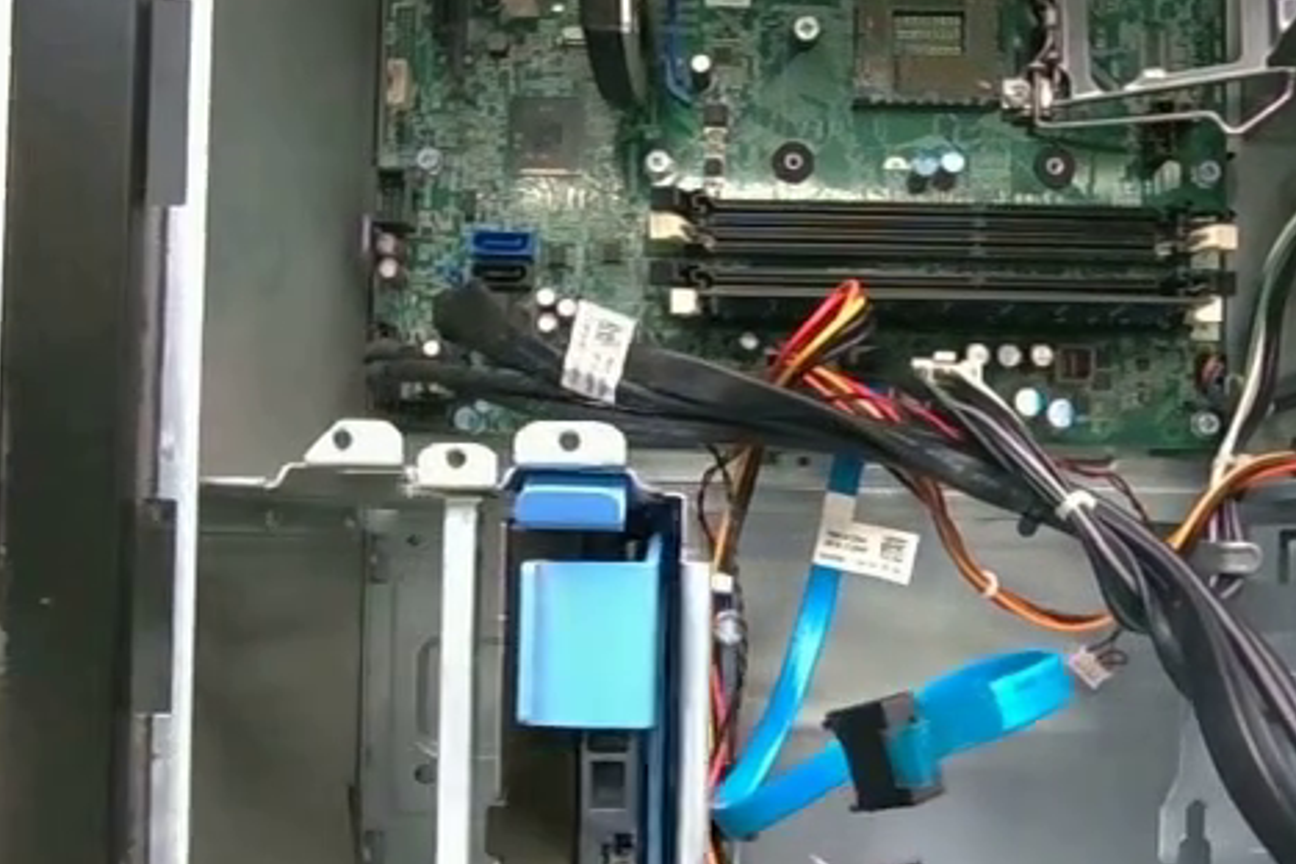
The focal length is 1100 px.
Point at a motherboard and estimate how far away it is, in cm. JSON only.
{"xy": [707, 81], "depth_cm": 31.2}
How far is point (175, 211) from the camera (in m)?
0.164
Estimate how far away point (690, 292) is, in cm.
29.4
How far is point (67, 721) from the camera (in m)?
0.157
